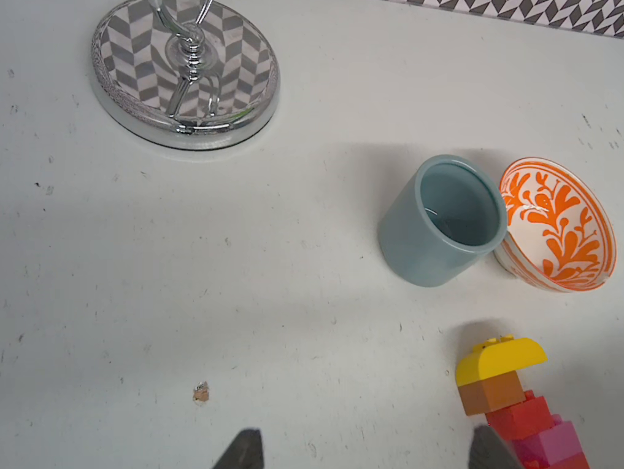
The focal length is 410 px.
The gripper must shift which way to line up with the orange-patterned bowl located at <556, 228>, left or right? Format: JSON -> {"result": "right"}
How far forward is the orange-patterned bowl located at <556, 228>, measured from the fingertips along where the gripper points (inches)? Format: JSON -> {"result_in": 10.8}
